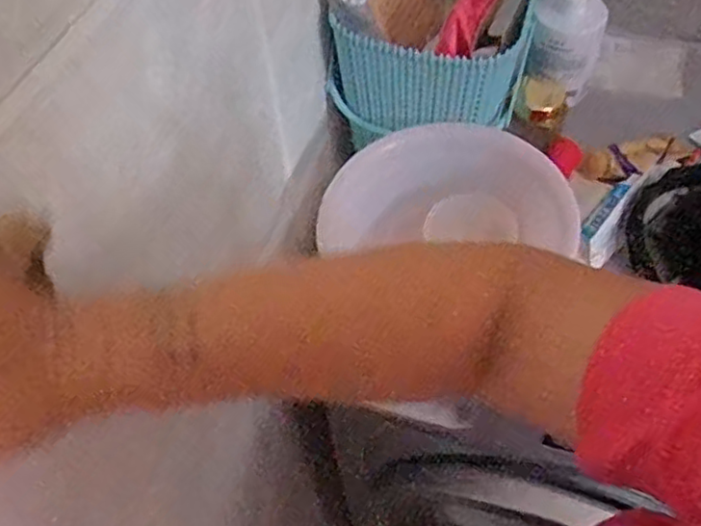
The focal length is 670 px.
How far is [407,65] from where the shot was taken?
60.1 cm

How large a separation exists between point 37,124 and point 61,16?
51 mm

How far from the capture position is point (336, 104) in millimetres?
682

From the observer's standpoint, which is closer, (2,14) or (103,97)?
(2,14)

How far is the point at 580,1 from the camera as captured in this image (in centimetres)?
69.9

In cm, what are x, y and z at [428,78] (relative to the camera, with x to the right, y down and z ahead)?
(7.1, -16.4, 60.6)

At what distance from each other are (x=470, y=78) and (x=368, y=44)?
9.5 cm

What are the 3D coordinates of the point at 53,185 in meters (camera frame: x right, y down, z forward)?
(-0.141, -0.036, 0.333)

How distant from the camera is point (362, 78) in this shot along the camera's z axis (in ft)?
2.087

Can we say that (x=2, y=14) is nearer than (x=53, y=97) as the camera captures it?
Yes

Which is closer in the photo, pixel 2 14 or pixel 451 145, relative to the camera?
pixel 2 14

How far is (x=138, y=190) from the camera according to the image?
1.311ft

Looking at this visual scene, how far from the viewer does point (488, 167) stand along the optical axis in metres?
0.602

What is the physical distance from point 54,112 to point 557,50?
55.5 cm

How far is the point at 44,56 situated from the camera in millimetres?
322

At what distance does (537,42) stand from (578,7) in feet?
0.173

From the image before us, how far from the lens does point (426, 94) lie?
0.620 metres

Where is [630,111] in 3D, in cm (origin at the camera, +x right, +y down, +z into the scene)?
(34.9, -18.9, 82.4)

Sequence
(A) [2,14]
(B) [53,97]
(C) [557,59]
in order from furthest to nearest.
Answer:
(C) [557,59]
(B) [53,97]
(A) [2,14]

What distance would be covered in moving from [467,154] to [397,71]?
9.7 centimetres

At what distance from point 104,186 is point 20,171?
59mm

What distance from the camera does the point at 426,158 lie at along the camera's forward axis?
0.616m

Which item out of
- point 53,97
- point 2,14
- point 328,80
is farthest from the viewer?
point 328,80
